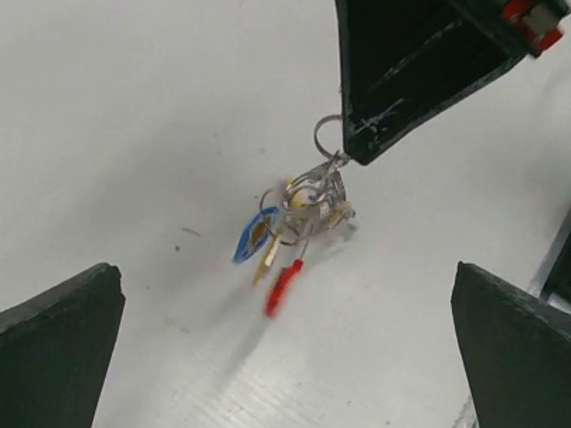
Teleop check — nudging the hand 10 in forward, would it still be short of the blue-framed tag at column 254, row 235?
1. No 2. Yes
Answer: 1. No
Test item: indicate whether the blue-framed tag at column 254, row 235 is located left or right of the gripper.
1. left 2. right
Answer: 1. left
